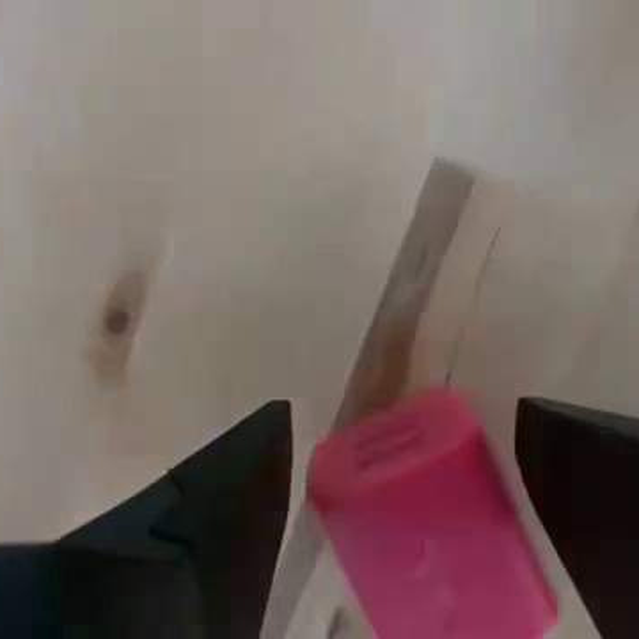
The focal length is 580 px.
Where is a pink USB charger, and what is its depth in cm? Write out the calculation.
Pixel: (412, 504)
Edge pixels: (346, 572), (510, 502)
Size in pixels = √((510 - 346)² + (572 - 502)²) = 178 px
Actual size ≈ 3.0 cm
Depth = focal length · actual size / size in pixels = 580 · 3.0 / 178 = 9.8 cm
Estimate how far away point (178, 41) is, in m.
0.114
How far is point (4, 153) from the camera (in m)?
0.117
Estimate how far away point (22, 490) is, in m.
0.126
